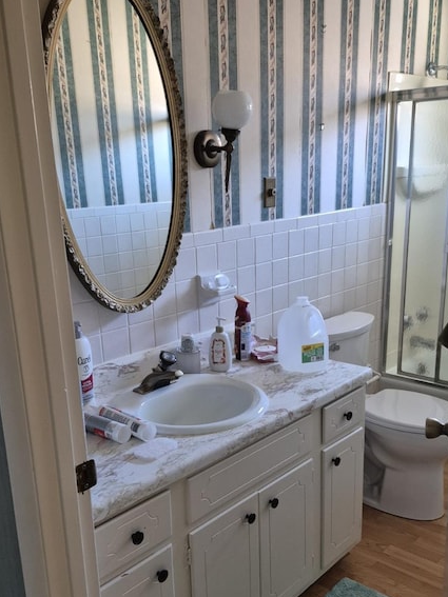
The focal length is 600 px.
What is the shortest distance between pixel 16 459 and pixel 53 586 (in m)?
0.26

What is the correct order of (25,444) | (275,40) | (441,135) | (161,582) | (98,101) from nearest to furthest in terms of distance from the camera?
(25,444) → (161,582) → (98,101) → (275,40) → (441,135)

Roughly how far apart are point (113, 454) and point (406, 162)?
2318 millimetres

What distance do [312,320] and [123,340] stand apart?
2.15 feet

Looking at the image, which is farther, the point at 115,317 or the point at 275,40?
the point at 275,40

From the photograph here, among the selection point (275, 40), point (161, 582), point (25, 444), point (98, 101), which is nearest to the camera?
point (25, 444)

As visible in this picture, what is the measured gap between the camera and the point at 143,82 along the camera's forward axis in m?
1.93

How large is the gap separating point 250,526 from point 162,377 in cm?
51

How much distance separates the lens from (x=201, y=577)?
1540mm

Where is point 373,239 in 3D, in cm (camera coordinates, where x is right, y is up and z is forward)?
(77, 30, 311)

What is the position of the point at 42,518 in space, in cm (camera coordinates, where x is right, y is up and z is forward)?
(-32, -38, 103)

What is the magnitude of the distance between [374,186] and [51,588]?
8.25ft

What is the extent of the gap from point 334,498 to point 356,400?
345 millimetres

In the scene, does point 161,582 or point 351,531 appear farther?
point 351,531

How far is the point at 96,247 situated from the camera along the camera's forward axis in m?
1.86

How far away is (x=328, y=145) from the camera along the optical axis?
270 cm

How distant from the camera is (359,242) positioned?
3003 mm

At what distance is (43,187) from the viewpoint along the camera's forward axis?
0.95 meters

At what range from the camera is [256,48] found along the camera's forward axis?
228 cm

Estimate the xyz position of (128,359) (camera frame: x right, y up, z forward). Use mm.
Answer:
(-316, -203, 1980)

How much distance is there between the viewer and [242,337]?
6.99ft

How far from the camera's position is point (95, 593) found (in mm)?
1143

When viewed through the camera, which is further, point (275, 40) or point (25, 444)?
point (275, 40)
